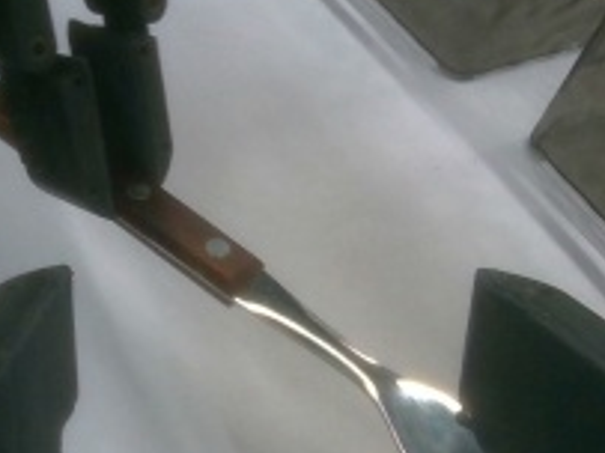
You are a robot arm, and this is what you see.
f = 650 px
Measured from the camera, pixel (529, 341) is 3.5 inches away.
distance from pixel (529, 341) to pixel (78, 10) is roughly 11.0 inches
The vector from pixel (347, 207) to pixel (242, 52) has a length of 3.9 inches.
The camera sees pixel (242, 52) at a depth of 12.0 inches.
The distance of pixel (19, 424) from pixel (198, 299) is about 5.7 inches.
Depth-wise, of pixel (19, 424) and pixel (347, 207), the nearer is pixel (19, 424).
Pixel (198, 299) appears at a camera distance of 8.5 inches.
Measured from the camera, pixel (78, 10) is 11.9 inches away.
